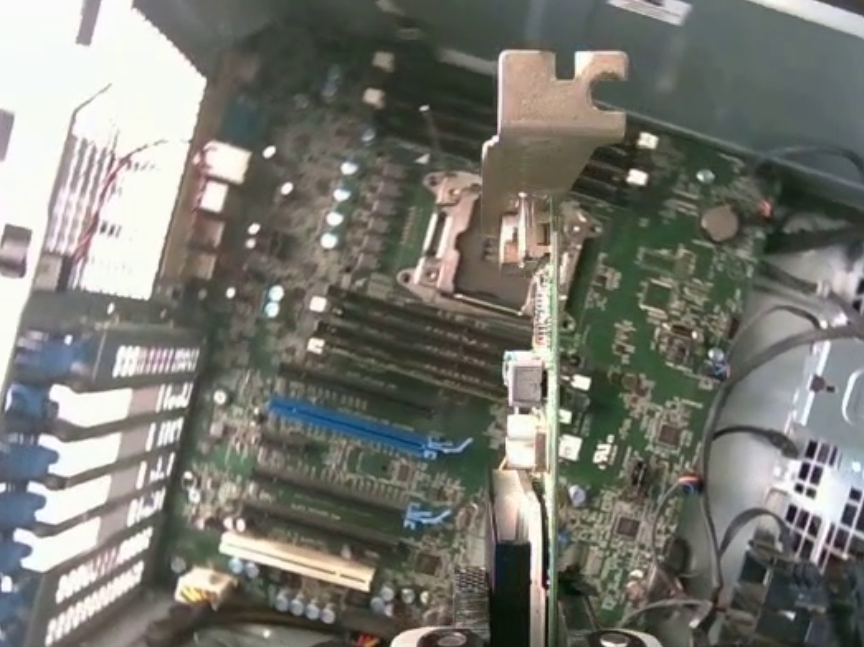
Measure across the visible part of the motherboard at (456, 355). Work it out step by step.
Actual span ≈ 29.7 cm
Edges: (186, 297), (706, 409)
Span in pixels = √((706 - 186)² + (409 - 297)²) = 532 px
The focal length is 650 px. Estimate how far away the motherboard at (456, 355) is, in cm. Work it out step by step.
Distance = focal length × actual span / span in pixels = 650 × 29.7 / 532 = 36.3 cm
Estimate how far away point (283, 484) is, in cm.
36.9
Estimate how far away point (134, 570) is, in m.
0.35
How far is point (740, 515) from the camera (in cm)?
36.2
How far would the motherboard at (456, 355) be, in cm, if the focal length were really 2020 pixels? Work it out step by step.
Distance = focal length × actual span / span in pixels = 2020 × 29.7 / 532 = 112.8 cm
